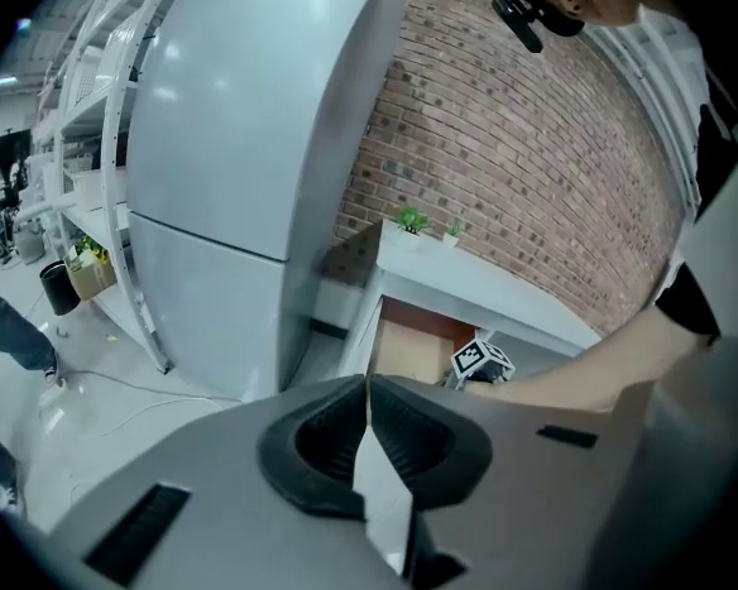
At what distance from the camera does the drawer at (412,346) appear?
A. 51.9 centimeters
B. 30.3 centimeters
A

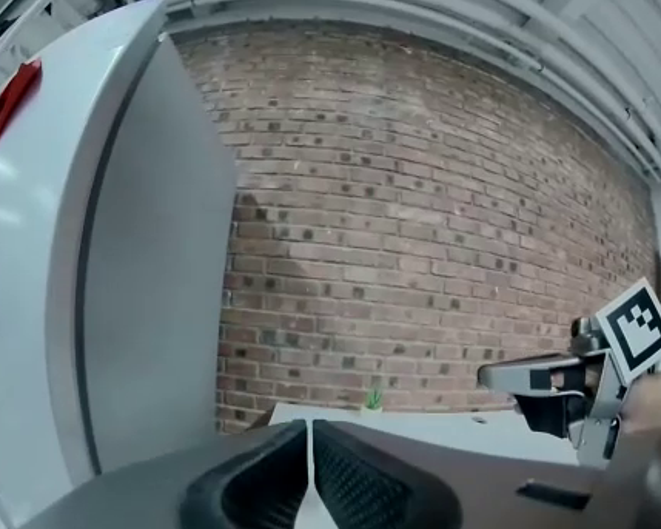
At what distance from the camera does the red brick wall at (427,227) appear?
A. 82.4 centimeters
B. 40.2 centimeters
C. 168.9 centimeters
A

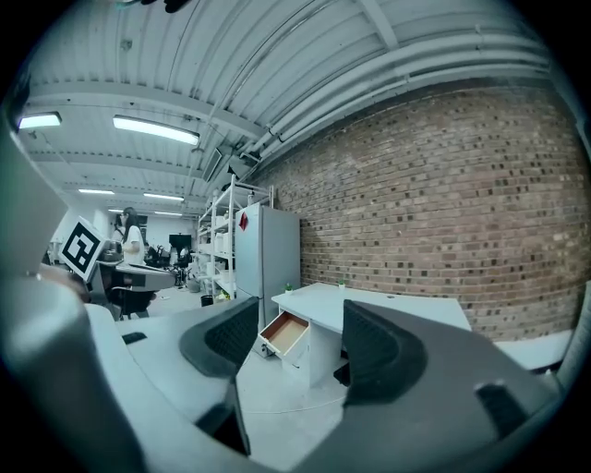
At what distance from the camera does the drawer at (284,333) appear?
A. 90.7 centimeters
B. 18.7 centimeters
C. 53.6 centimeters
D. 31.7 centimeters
A

